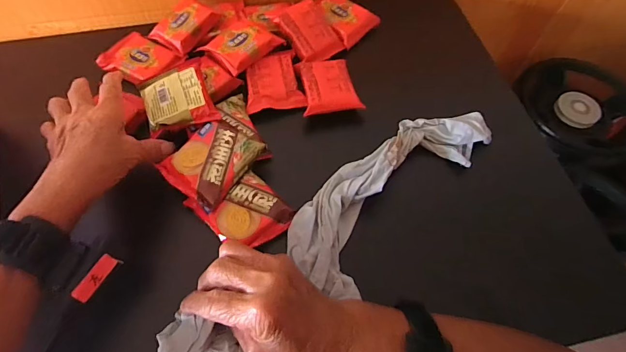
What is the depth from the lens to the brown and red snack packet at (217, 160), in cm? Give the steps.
Edge pixels: (235, 128), (181, 192)
Real span across the view ≈ 8.5 cm
Apparent span = sqrt((235 - 181)^2 + (192 - 128)^2) = 84 px
Focal length ≈ 370 px
Depth = focal length * real span / apparent span = 370 * 8.5 / 84 = 37.4 cm
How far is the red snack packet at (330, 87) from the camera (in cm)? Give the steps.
Edge pixels: (303, 114), (365, 106)
Real span across the view ≈ 7.4 cm
Apparent span = sqrt((365 - 303)^2 + (114 - 106)^2) = 63 px
Depth = focal length * real span / apparent span = 370 * 7.4 / 63 = 43.5 cm
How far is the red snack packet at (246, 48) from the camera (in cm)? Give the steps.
Edge pixels: (197, 50), (284, 40)
Real span across the view ≈ 10.7 cm
Apparent span = sqrt((284 - 197)^2 + (50 - 40)^2) = 88 px
Depth = focal length * real span / apparent span = 370 * 10.7 / 88 = 45.0 cm
